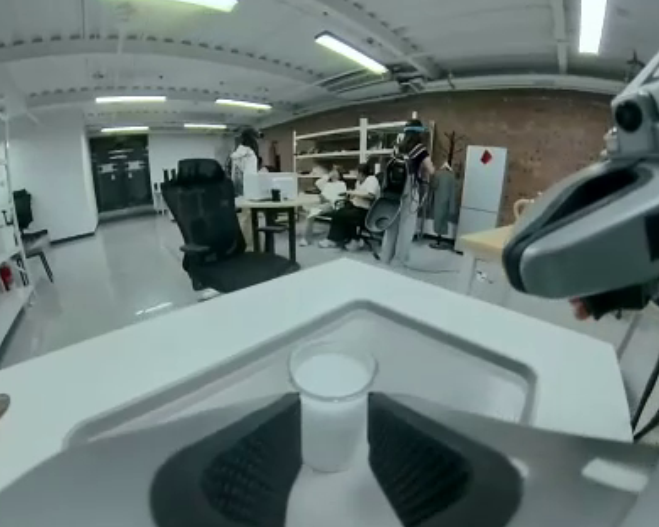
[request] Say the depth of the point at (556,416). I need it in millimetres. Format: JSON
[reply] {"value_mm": 168}
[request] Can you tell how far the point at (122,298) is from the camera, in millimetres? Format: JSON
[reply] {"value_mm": 1964}
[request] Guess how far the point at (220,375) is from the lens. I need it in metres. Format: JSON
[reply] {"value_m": 0.207}
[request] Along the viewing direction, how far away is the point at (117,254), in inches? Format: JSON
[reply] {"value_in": 120.9}
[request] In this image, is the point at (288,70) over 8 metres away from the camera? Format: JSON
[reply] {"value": false}
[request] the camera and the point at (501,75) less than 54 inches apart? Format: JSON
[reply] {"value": false}
